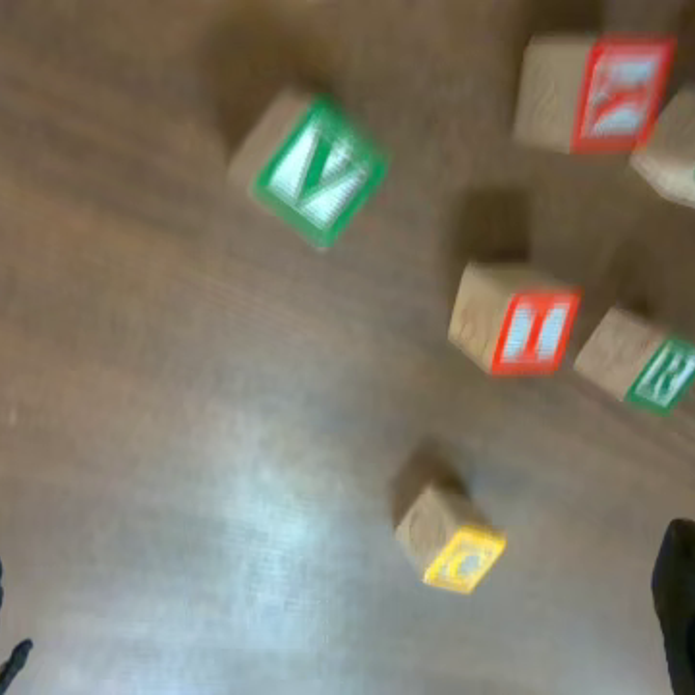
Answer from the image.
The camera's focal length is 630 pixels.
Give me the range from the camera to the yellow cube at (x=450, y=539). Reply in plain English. From where the picture was taken, the yellow cube at (x=450, y=539) is about 26.0 centimetres away.
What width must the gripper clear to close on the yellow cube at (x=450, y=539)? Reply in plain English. Width-wise, the yellow cube at (x=450, y=539) comes in at 4.2 centimetres.
